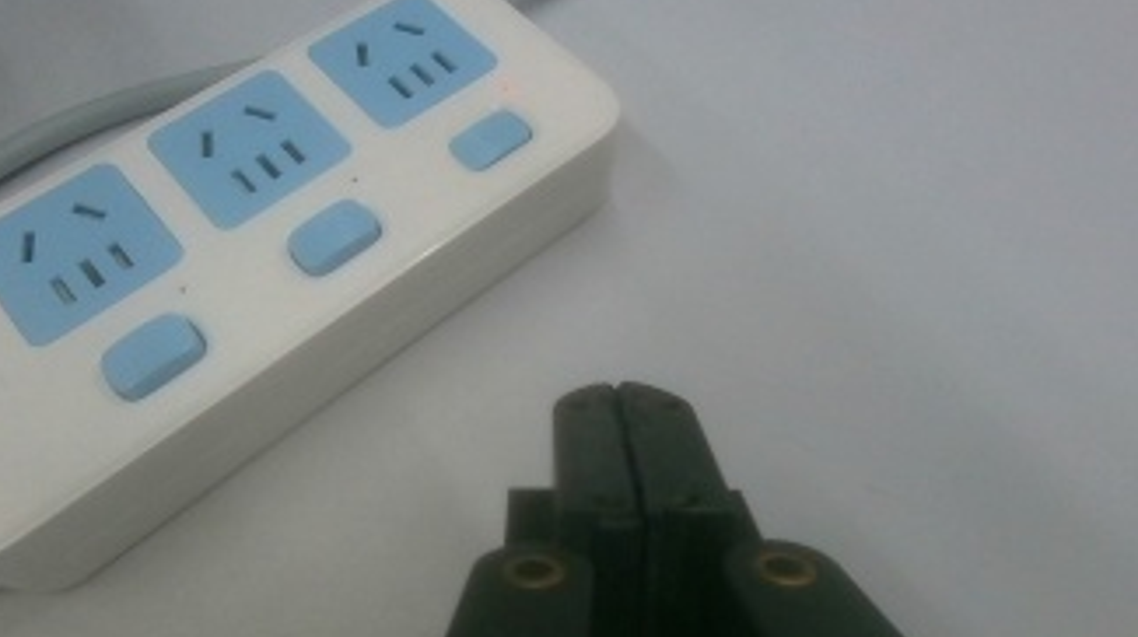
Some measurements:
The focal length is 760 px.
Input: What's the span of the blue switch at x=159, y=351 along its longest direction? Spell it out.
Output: eighteen millimetres
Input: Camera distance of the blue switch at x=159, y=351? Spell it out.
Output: one hundred forty-three millimetres
